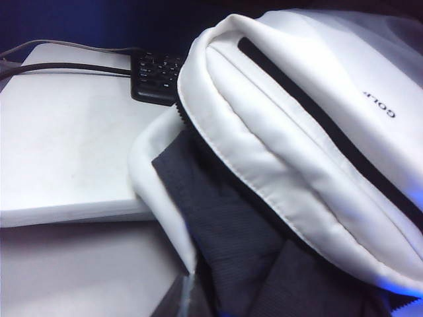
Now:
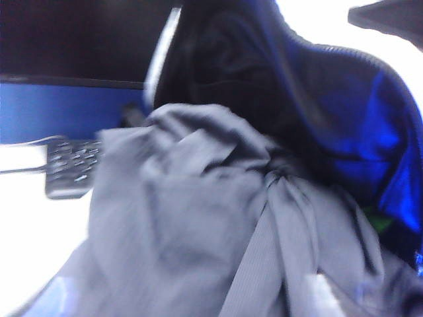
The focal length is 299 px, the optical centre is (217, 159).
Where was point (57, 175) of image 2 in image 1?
[143, 79]
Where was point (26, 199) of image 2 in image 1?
[116, 95]
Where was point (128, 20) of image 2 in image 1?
out of view
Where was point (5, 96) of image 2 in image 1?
out of view
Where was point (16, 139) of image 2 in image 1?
[102, 44]
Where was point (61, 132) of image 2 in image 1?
[142, 44]
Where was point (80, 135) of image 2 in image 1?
[159, 50]
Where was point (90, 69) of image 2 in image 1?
out of view
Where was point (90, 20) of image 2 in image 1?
out of view
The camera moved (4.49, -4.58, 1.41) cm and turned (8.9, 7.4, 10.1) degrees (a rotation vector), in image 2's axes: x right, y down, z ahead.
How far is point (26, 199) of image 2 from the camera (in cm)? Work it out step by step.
Same point in image 1: (116, 95)
Lens distortion: small
Corrected for the turn = (116, 95) rotated by (-8.9, -7.4, -10.1) degrees = (67, 163)
Disparity in x = 67 − 26 = 41 px
Pixels from centre = 67 − 217 = -150 px
Depth = (focal length × move right − pixels from centre × move ahead) ÷ disparity = (299 × 4.49 − (-150) × 1.41) ÷ 41 = (1342.51 − (-211.5)) ÷ 41 = 1554.01 ÷ 41 = 37.9 cm
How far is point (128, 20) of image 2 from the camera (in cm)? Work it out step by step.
Same point in image 1: out of view, so can't triangulate
Depth by eye ≈ 45.2 cm
